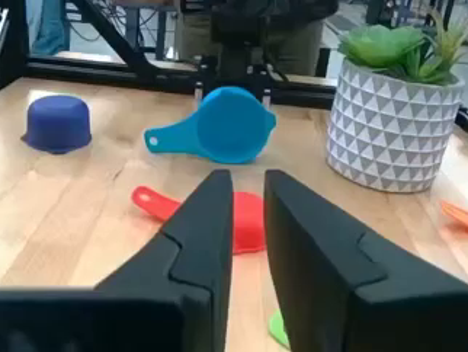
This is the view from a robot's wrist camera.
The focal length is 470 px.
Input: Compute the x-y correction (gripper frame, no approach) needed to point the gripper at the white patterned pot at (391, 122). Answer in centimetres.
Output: Shift 17.6 cm to the right and 12.2 cm down.
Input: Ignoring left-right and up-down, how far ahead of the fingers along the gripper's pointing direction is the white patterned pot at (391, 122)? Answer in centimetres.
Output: 35.9 cm ahead.
